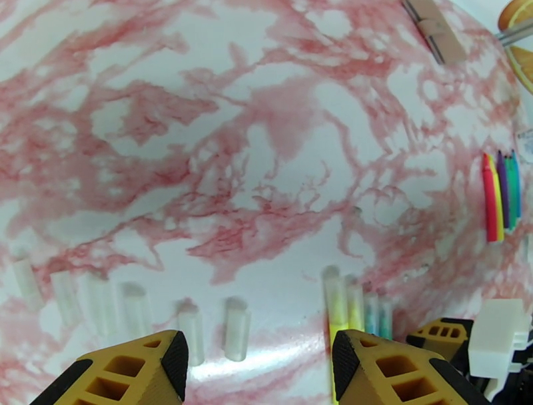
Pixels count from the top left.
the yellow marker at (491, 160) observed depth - 279 millimeters
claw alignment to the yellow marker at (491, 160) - right: 314 millimeters, then up: 11 millimeters
